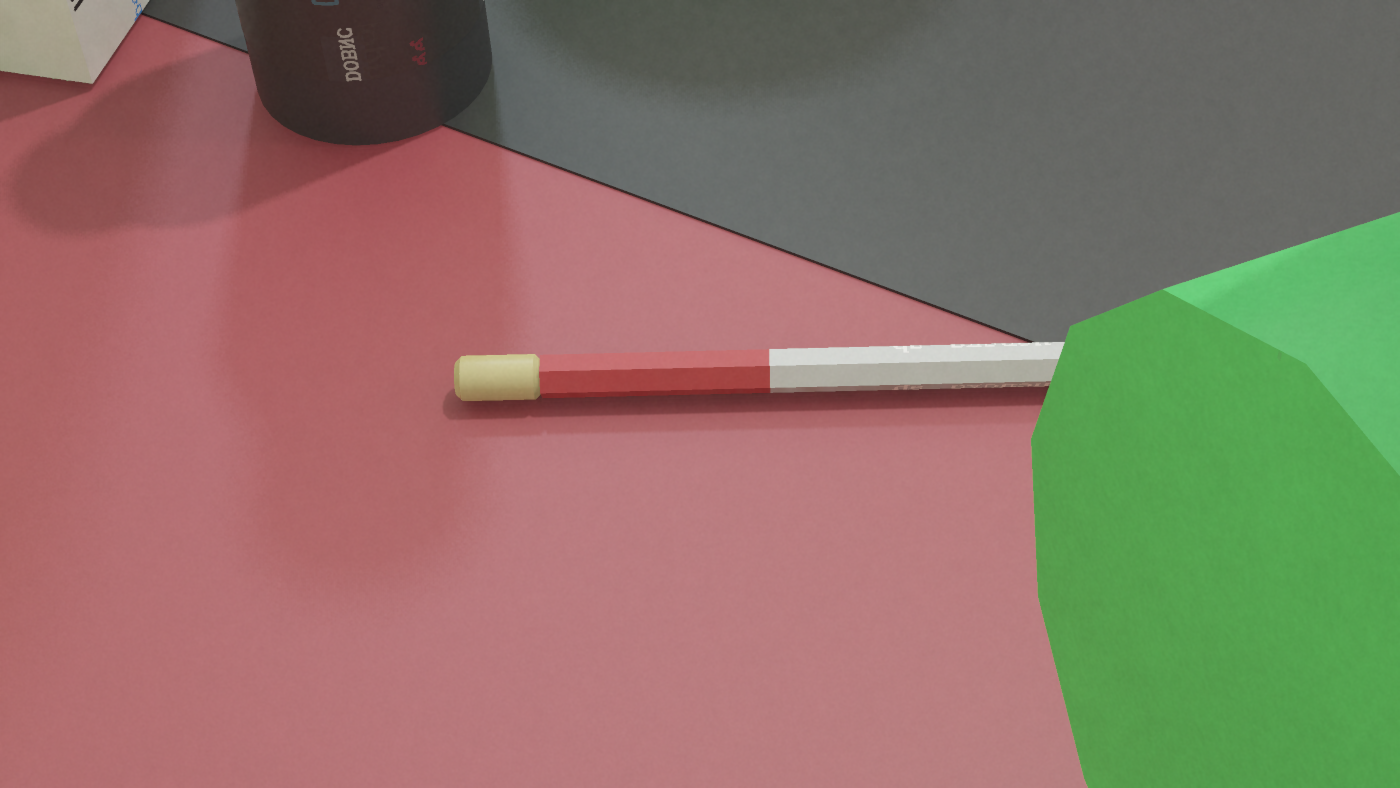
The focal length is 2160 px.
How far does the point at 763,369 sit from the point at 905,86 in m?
0.08

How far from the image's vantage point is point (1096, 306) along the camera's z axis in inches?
14.18

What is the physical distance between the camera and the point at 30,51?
406 millimetres

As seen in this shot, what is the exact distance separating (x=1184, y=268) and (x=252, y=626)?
0.17 metres

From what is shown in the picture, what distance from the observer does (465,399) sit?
0.35m

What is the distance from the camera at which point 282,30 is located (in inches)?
14.91

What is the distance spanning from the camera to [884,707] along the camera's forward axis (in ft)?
1.01

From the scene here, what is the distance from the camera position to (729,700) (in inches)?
12.23

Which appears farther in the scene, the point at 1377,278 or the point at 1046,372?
the point at 1046,372

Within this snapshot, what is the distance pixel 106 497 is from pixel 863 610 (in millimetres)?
121

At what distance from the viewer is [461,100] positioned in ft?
1.31

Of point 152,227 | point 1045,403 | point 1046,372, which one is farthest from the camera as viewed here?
point 152,227

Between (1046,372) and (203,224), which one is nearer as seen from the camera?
(1046,372)

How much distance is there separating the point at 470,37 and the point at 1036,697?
164 mm

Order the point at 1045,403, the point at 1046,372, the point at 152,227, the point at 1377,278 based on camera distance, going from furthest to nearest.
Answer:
the point at 152,227, the point at 1046,372, the point at 1045,403, the point at 1377,278

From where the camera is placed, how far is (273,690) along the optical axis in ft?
1.03

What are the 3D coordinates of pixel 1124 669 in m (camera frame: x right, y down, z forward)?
(0.037, 0.024, 0.186)

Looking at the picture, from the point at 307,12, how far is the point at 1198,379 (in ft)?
0.82

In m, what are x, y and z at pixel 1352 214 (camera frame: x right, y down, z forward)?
(0.113, -0.031, 0.373)

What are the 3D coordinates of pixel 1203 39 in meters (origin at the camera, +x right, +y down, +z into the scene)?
(0.095, -0.067, 0.406)

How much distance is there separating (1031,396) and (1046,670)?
0.176 feet

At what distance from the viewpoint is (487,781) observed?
0.30 meters
